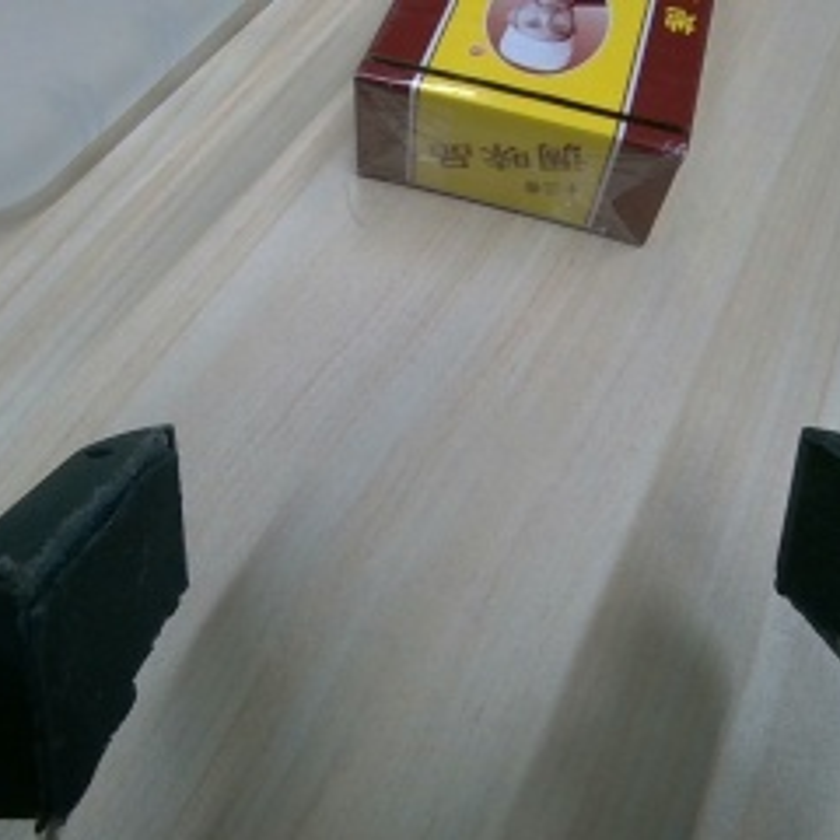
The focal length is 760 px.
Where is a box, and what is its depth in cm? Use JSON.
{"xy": [523, 96], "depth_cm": 13.1}
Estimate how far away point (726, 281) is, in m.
0.144
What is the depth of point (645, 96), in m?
0.132
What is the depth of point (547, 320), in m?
0.138
